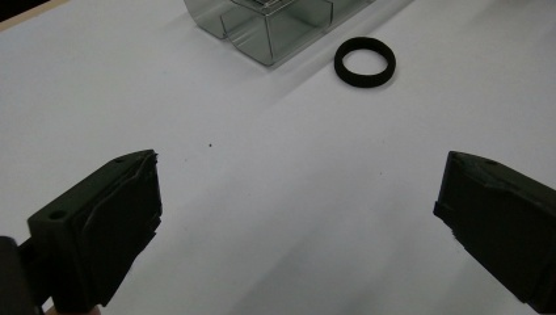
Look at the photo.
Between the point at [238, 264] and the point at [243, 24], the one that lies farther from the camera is the point at [243, 24].
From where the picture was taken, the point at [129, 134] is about 196mm away.
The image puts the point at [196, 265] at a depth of 137mm.
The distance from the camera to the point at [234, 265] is 135mm.
